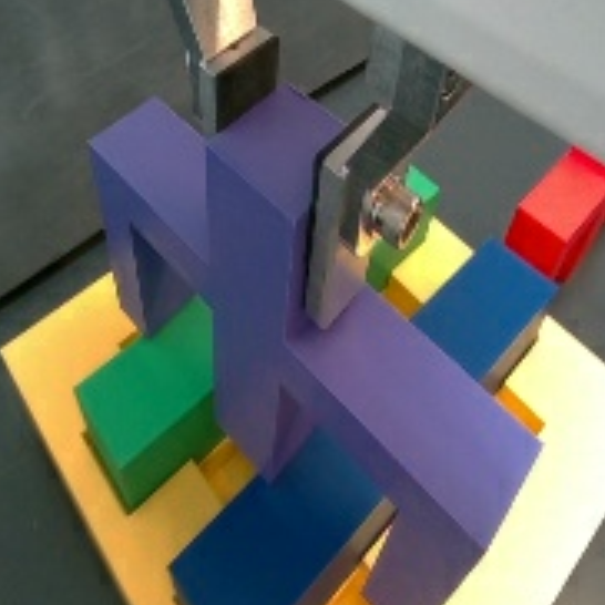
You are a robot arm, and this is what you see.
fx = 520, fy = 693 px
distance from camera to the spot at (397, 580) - 16 centimetres
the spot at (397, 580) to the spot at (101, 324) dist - 18 centimetres
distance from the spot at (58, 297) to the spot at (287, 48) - 24 centimetres
